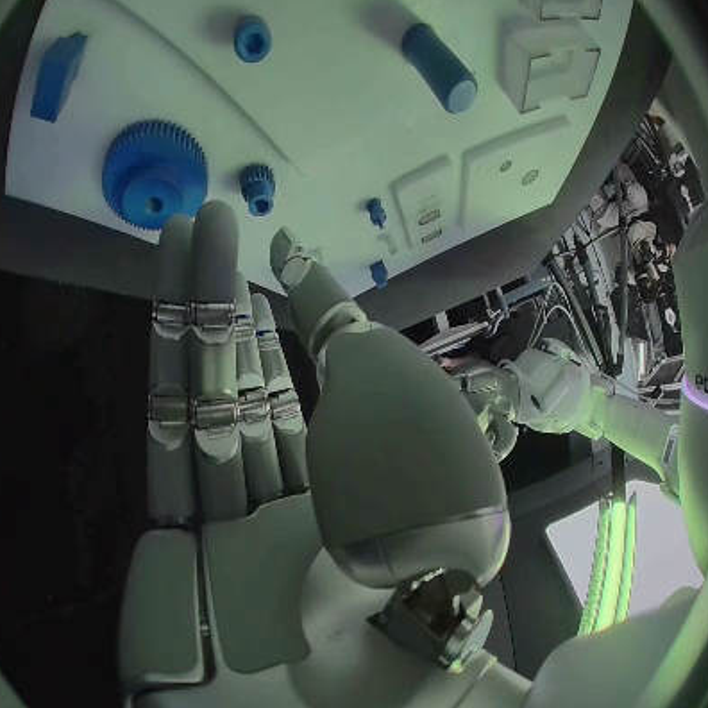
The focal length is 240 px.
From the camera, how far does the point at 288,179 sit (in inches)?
5.57

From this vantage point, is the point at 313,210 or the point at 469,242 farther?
the point at 469,242

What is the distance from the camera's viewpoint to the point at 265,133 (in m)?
0.10

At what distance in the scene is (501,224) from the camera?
287 mm

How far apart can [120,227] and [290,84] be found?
131 mm

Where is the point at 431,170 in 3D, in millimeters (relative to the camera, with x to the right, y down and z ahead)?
(65, -116, 168)

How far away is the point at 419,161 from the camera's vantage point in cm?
16.3

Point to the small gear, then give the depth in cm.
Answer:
(258, 185), 12.2 cm

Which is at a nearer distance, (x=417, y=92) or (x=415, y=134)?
(x=417, y=92)

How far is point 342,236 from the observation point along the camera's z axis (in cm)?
22.4

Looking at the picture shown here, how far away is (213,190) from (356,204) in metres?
0.11

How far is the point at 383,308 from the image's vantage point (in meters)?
0.48

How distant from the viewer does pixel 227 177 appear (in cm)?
11.9

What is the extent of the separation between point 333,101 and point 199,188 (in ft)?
0.27

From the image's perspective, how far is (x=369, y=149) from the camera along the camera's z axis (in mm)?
140

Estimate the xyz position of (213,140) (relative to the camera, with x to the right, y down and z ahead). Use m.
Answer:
(-0.072, -0.092, 0.094)

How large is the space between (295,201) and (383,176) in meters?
0.07

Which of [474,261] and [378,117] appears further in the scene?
[474,261]
